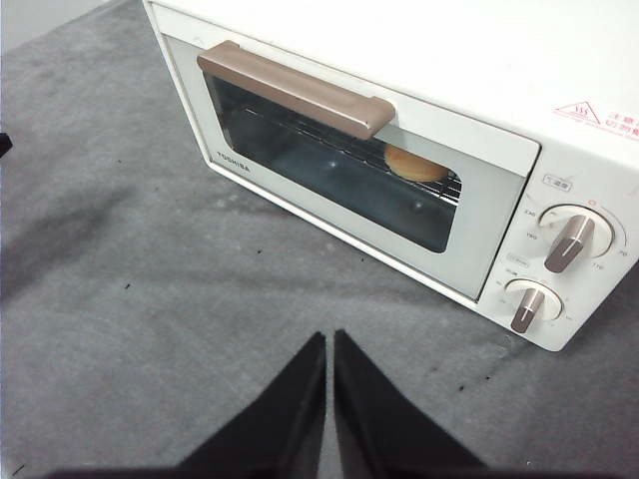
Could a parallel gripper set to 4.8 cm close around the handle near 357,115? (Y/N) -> Y
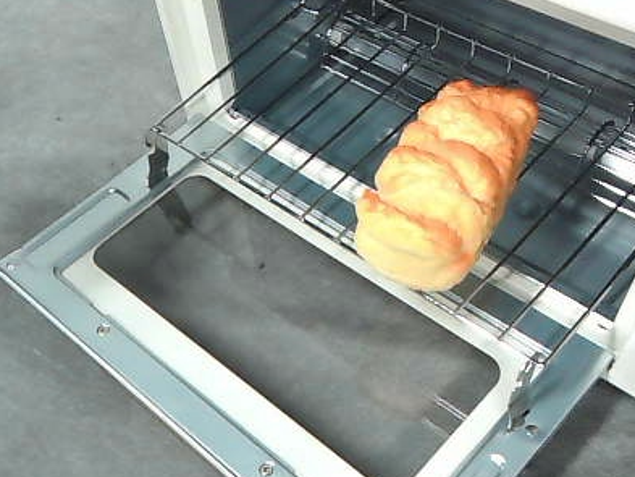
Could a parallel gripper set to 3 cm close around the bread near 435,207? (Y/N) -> N
